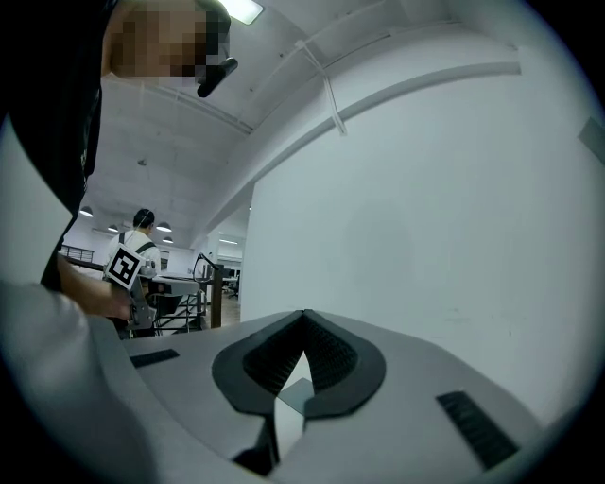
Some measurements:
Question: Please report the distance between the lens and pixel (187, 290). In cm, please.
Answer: About 23.7 centimeters

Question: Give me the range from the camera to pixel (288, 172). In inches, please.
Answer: About 39.5 inches

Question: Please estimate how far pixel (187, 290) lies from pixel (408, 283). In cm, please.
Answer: About 59.9 centimeters

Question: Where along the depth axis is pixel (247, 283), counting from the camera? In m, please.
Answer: About 1.109 meters

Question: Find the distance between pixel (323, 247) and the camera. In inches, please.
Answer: About 26.0 inches

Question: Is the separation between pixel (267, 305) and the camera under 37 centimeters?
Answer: No

